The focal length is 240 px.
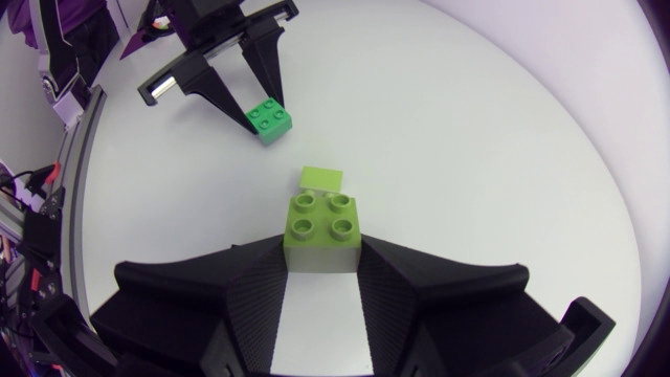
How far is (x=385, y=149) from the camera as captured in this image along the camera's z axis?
235mm

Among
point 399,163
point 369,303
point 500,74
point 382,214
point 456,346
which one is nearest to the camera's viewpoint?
point 456,346

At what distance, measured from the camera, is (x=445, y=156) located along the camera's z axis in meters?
0.23

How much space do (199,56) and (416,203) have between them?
0.733 feet

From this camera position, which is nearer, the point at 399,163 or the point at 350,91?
the point at 399,163

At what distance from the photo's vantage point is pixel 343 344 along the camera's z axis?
145 mm

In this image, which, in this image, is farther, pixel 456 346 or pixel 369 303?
pixel 369 303

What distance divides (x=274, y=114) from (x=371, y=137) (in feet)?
0.33

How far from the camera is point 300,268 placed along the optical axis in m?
0.10

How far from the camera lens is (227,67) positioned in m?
0.32

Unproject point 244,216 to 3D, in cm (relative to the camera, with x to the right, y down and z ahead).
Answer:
(-7.1, 3.5, 19.8)

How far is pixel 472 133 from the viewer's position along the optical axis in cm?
24.9

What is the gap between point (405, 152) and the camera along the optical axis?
9.16 inches

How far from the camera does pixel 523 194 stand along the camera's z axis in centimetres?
20.6

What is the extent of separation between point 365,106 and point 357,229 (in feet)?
0.65

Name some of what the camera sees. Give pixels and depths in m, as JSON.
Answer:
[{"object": "yellow-green two-by-two plastic brick", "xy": [326, 230], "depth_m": 0.101}]

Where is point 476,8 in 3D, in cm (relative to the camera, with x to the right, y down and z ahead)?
(39.1, -43.5, 40.9)

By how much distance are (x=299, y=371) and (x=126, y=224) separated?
227mm
